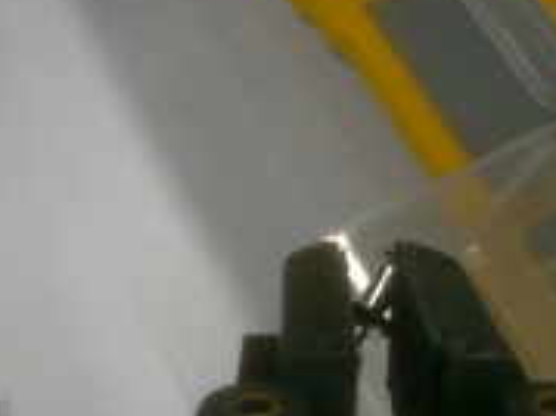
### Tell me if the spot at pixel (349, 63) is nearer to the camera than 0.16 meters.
nope

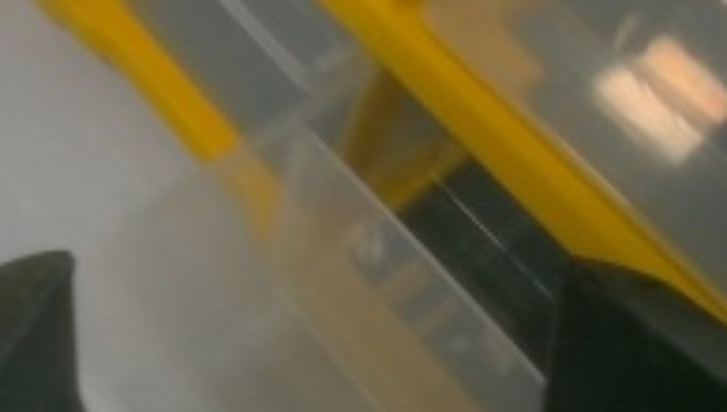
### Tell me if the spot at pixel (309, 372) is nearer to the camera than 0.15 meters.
nope

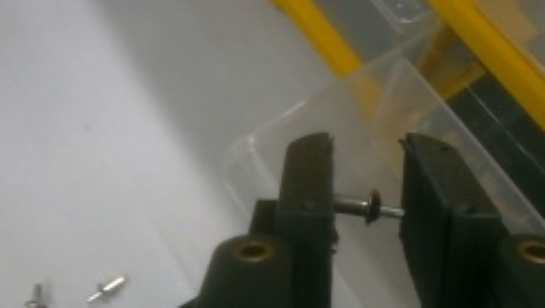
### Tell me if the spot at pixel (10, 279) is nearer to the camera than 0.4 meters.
yep

